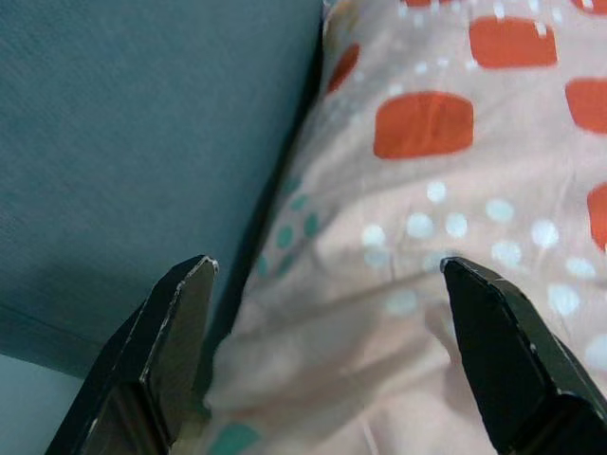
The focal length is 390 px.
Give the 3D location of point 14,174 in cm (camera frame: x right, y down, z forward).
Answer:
(-9.2, -1.7, 12.1)

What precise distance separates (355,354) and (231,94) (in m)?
0.17

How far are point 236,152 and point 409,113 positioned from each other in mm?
109

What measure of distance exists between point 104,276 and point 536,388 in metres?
0.17

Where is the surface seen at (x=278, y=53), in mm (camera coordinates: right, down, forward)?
(-20, -124, 274)

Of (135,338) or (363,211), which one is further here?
(363,211)

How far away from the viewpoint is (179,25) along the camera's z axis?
176 mm

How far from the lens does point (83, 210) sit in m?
0.15

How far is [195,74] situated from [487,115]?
151mm

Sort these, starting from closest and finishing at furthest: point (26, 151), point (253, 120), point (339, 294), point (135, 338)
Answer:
point (135, 338)
point (26, 151)
point (339, 294)
point (253, 120)

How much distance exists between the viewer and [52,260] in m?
0.14

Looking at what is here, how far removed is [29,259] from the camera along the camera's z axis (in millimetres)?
136

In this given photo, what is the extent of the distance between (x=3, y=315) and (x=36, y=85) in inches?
3.32

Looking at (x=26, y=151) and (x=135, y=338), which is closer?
(x=135, y=338)

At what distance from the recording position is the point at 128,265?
0.602ft

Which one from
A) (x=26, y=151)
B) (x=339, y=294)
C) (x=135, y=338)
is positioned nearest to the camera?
(x=135, y=338)

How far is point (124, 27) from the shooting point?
5.73 inches

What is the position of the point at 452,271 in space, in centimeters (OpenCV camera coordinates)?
(4.1, 1.2, 10.9)

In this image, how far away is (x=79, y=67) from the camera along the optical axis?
131mm

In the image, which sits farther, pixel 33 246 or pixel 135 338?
pixel 33 246

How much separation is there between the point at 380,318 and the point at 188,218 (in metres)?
0.12

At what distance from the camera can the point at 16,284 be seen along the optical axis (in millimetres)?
137

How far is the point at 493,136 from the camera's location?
0.19m
